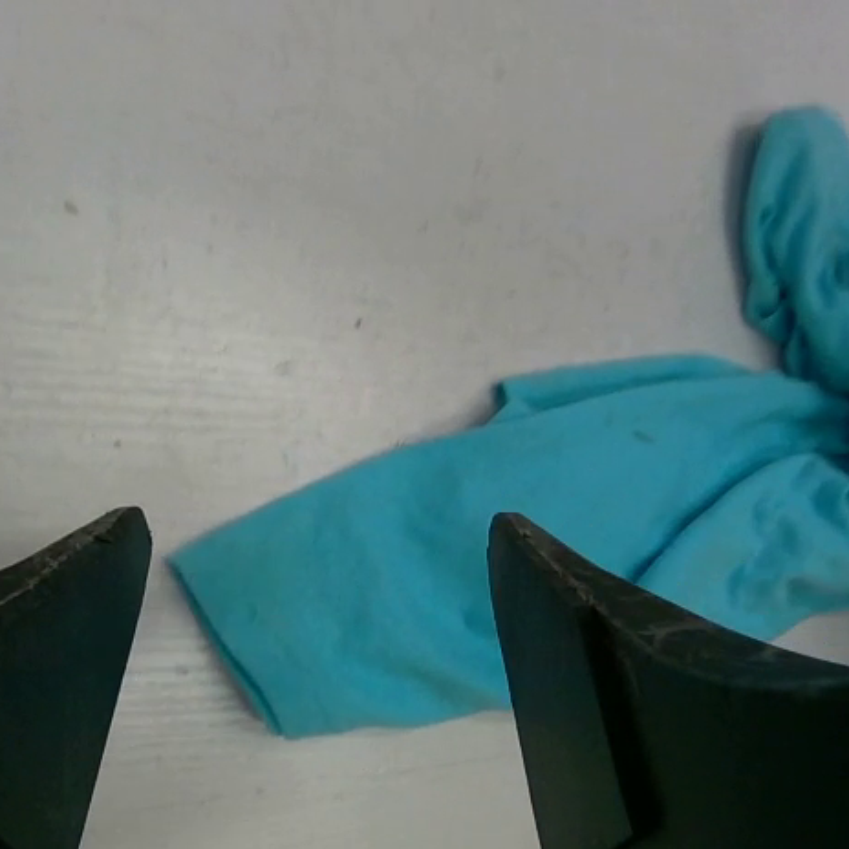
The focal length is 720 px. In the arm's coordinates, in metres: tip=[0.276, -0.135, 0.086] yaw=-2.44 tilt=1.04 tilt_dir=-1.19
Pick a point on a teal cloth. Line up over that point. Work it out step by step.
Teal cloth: at (763, 498)
Spot straight below the gripper: (206, 517)
Offset right in the picture ≈ 0.237 m
Offset up in the picture ≈ 0.006 m
Picture right, in the arm's axes = (cos(yaw), sin(yaw)) = (cos(-2.44), sin(-2.44)) = (-0.764, -0.645)
Picture up, in the arm's axes = (-sin(yaw), cos(yaw)) = (0.645, -0.764)
Move = offset right × picture right + offset up × picture up = 0.237 × (-0.764, -0.645) + 0.006 × (0.645, -0.764) = (-0.177, -0.157) m
Goal = tip + move = (0.276, -0.135) + (-0.177, -0.157) = (0.099, -0.292) m
Distance to move = √((-0.177)² + (-0.157)²) = 0.237 m
Lined up before moving (within 0.02 m)? 0.237 ≥ 0.02, so no
